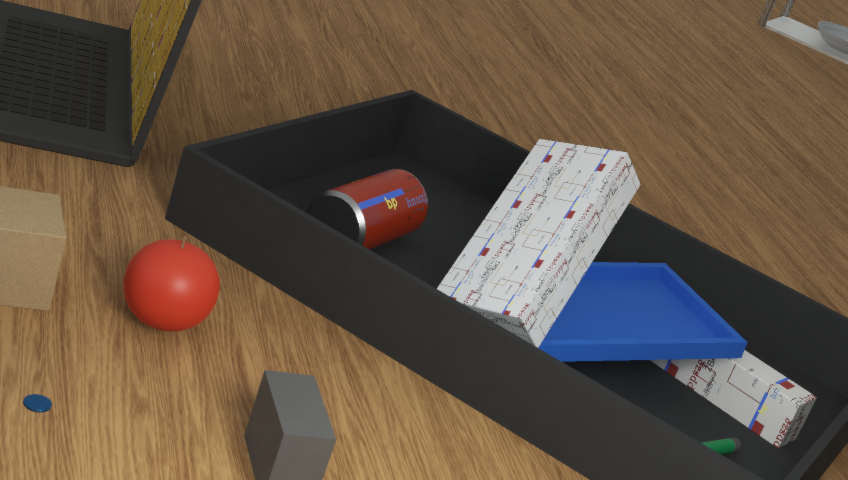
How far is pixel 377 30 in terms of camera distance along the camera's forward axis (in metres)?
2.042

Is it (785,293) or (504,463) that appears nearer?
(504,463)

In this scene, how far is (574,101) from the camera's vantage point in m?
2.036

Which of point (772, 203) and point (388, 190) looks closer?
point (388, 190)

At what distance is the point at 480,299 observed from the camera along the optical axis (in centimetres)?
120.6

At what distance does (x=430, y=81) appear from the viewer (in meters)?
1.915

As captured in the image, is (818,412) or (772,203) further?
(772,203)

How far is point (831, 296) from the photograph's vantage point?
167.6cm

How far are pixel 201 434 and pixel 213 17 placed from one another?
94.0cm

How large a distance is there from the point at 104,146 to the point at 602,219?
0.492 m

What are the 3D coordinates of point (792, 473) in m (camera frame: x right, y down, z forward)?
(0.284, 0.180, 1.107)

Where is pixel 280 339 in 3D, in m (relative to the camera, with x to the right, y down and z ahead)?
(-0.119, 0.083, 1.196)

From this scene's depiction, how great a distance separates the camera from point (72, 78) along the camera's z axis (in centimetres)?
151.5

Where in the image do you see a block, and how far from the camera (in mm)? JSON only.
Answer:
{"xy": [289, 429], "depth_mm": 975}

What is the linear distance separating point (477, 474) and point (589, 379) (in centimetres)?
11.8

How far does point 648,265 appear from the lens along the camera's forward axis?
1.401 meters

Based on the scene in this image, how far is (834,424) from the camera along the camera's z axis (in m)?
1.206

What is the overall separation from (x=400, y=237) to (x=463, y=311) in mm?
275

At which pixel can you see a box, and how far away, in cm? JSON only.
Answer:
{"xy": [542, 236], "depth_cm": 122.8}
